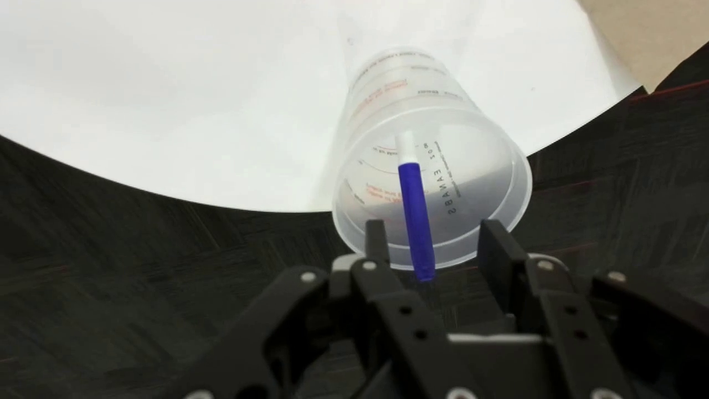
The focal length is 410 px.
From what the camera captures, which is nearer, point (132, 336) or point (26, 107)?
point (26, 107)

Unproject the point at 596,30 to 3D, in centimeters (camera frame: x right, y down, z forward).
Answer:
(15.0, -10.7, 25.6)

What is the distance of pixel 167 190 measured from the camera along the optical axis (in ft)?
0.996

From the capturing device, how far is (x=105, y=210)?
4.169 feet

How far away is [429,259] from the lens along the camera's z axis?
0.188 meters

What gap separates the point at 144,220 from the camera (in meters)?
1.306

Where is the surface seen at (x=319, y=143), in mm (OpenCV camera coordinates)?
(-28, -41, 289)

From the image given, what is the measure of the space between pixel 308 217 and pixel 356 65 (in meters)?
1.113

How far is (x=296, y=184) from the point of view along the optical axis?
0.311 m

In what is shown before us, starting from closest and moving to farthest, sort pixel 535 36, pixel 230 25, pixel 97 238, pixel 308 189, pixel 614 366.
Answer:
pixel 614 366 < pixel 230 25 < pixel 535 36 < pixel 308 189 < pixel 97 238

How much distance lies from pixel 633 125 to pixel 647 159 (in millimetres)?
162

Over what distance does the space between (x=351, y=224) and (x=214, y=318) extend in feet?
5.537

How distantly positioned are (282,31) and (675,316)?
0.225 meters

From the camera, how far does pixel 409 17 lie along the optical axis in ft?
0.787

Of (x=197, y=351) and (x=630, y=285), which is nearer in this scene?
(x=630, y=285)

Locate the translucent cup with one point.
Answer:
(507, 214)

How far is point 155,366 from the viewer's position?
191.8 centimetres

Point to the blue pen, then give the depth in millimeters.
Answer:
(416, 214), 192 millimeters

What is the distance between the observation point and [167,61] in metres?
0.244
